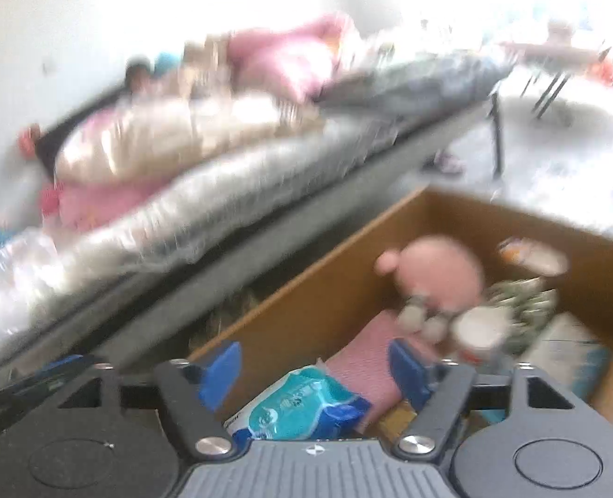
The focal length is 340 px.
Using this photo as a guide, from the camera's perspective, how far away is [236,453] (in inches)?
2.15

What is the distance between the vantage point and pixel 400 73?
2.636 feet

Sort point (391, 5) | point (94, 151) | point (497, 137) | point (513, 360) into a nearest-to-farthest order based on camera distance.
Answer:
point (513, 360), point (94, 151), point (497, 137), point (391, 5)

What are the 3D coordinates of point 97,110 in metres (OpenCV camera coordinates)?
(-1.351, -0.903, 1.834)

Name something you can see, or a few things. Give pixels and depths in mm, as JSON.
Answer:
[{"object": "blue carton", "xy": [566, 355], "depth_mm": 239}, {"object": "cardboard box", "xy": [318, 280], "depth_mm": 331}, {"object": "white jar", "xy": [482, 334], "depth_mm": 267}, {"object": "pink plush toy", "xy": [440, 273], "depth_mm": 334}, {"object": "pink knitted cloth", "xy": [365, 359], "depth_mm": 319}]

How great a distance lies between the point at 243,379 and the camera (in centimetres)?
30.9

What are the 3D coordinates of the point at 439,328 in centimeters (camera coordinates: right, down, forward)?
(13.0, 7.7, 32.0)

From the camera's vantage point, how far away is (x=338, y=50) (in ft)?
3.299

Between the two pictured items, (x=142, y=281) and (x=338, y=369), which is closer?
(x=338, y=369)

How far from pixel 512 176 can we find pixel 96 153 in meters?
1.432

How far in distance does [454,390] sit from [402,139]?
35.68 inches

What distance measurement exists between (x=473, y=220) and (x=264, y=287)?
85.0 cm

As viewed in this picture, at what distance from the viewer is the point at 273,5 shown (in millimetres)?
2260

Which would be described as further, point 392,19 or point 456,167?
point 392,19

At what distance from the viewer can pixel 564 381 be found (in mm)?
222

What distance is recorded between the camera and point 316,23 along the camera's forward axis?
1032mm

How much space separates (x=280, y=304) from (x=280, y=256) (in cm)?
52.4

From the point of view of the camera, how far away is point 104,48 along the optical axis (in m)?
1.774
